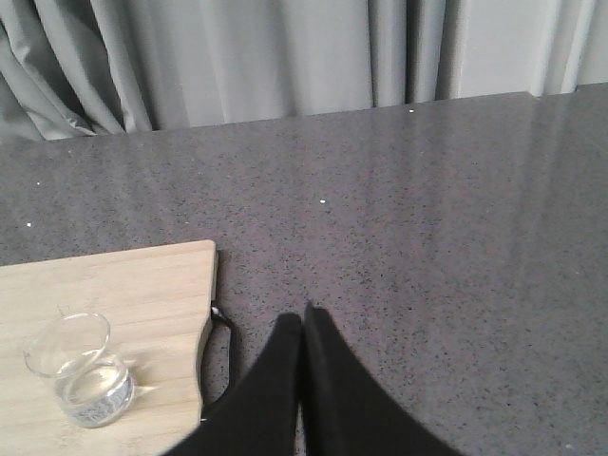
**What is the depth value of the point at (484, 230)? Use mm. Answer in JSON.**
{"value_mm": 463}

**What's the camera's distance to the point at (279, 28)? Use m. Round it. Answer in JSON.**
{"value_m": 0.66}

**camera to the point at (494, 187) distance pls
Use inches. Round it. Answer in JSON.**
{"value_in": 21}

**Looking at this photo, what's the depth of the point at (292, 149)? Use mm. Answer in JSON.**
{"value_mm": 637}

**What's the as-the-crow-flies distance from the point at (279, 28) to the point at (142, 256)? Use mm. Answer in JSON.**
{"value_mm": 393}

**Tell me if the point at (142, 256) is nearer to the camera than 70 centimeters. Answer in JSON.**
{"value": true}

